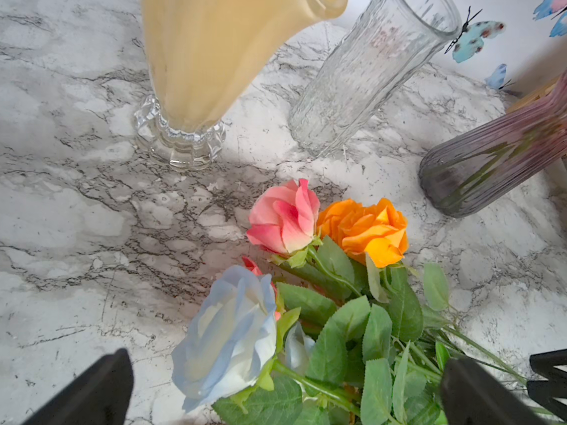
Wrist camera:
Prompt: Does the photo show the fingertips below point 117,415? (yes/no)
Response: No

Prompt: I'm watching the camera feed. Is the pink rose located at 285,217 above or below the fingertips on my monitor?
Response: Above

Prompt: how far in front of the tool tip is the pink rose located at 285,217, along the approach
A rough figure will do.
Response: About 16 cm

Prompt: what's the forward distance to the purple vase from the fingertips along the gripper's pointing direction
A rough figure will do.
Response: About 28 cm

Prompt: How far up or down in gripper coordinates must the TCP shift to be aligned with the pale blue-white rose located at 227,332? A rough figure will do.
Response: Down 7 cm

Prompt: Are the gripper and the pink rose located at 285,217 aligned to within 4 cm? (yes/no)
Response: No

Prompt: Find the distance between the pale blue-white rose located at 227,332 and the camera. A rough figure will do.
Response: About 19 cm

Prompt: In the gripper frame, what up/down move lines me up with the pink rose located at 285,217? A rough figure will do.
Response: Down 5 cm

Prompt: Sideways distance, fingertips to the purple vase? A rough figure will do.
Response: Right 26 cm

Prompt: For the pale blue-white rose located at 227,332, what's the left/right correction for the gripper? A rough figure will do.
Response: Left 3 cm

